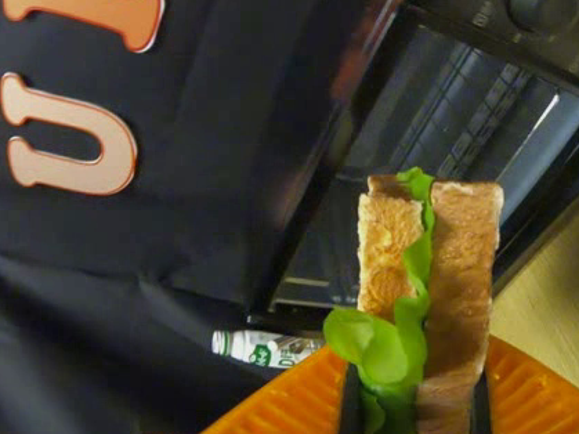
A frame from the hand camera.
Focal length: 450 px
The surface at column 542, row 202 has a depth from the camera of 266 mm.
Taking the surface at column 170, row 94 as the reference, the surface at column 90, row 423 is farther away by 143 mm.
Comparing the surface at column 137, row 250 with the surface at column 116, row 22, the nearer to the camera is the surface at column 116, row 22.
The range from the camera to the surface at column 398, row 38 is 176 mm.
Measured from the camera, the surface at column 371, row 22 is 187 mm away.
